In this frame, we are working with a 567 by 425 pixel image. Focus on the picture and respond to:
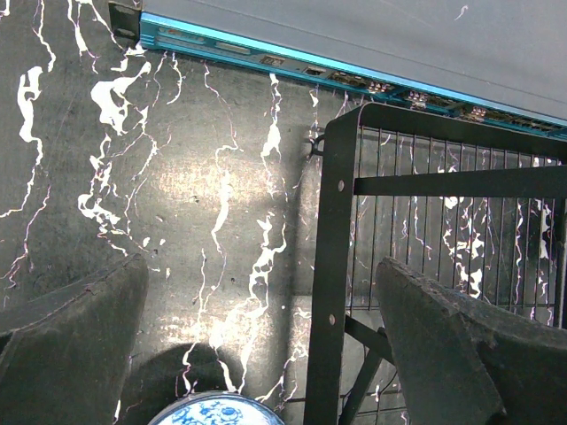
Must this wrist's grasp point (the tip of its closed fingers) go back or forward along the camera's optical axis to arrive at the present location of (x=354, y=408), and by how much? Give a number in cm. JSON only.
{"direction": "forward", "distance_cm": 10.6}

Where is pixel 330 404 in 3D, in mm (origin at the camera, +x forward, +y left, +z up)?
(261, -32, -131)

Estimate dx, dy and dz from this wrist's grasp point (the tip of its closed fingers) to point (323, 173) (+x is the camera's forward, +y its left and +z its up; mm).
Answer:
(143, -39, 48)

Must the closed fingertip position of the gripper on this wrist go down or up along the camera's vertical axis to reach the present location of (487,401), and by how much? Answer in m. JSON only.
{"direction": "down", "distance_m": 0.018}

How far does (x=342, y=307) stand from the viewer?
0.848ft

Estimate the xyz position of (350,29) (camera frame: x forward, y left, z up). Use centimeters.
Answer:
(29.3, -5.1, 13.9)

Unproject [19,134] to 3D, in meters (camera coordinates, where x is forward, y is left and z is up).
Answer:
(0.252, 0.180, 0.054)

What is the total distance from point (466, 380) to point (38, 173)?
27.8 centimetres

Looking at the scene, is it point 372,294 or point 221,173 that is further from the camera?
point 372,294

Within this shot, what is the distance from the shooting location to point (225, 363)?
30.0 cm

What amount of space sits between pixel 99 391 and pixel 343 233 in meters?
0.19

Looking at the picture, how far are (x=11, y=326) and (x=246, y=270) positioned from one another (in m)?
0.24

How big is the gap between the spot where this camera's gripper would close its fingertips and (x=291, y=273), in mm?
176

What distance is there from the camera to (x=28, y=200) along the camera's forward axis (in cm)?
25.4

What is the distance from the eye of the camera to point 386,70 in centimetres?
30.4

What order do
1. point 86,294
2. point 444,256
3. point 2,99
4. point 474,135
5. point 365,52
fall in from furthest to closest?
point 444,256 > point 474,135 > point 365,52 > point 2,99 > point 86,294

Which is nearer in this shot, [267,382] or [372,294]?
[267,382]

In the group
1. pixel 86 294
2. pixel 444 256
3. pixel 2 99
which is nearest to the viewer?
pixel 86 294

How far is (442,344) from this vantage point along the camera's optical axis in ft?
0.31

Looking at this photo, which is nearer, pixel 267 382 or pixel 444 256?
pixel 267 382

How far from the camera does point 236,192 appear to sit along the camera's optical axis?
30.5 cm

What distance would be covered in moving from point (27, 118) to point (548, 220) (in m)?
0.50

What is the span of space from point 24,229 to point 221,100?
17.0 cm

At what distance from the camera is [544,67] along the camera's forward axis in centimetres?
36.4

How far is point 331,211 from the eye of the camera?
0.28 metres

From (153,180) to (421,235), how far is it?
0.809 ft

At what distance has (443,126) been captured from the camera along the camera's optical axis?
305mm
